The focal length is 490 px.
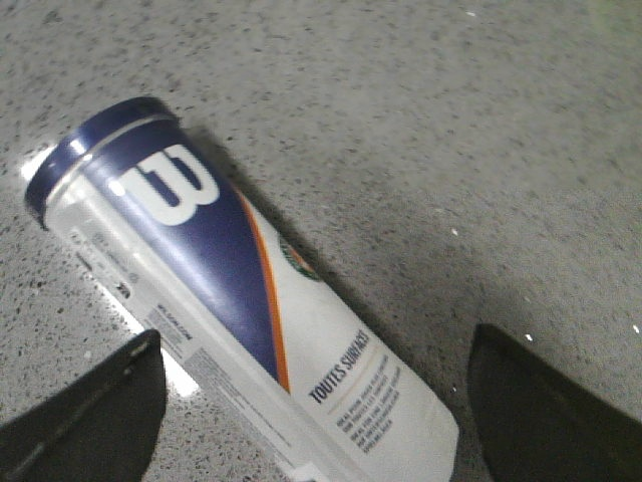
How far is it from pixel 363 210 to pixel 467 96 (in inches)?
3.66

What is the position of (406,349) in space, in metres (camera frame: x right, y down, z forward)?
(0.050, 0.068, 0.278)

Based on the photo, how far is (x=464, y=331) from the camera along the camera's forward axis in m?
0.283

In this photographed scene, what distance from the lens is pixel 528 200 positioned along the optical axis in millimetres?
293

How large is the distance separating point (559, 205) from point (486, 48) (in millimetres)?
103

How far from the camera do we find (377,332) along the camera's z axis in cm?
27.7

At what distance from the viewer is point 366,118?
11.26 inches

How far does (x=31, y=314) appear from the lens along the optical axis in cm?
25.7

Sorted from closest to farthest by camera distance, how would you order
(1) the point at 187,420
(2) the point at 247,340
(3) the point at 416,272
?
1. (2) the point at 247,340
2. (1) the point at 187,420
3. (3) the point at 416,272

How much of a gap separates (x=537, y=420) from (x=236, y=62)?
0.811 feet

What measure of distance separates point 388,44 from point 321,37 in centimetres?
4.0

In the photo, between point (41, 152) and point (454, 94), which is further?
point (454, 94)

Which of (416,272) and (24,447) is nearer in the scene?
(24,447)

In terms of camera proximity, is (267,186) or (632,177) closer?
(267,186)

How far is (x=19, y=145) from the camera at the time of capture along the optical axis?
0.264m

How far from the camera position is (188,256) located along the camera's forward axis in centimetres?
19.2

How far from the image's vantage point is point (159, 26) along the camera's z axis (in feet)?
0.907

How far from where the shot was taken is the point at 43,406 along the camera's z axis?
82 mm

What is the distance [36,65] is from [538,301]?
1.013 feet

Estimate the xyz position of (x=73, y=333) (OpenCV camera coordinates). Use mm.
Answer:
(-127, 54, 259)

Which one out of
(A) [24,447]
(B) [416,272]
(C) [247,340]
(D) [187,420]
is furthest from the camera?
(B) [416,272]

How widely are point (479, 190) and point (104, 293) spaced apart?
21.7 cm

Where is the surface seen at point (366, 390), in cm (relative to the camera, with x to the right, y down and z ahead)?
(2.0, 6.6, 20.4)
